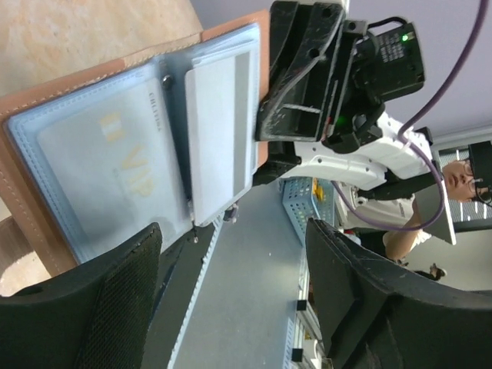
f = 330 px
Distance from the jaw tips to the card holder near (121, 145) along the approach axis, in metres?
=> Close to 0.014 m.
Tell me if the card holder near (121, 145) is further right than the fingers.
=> Nope.
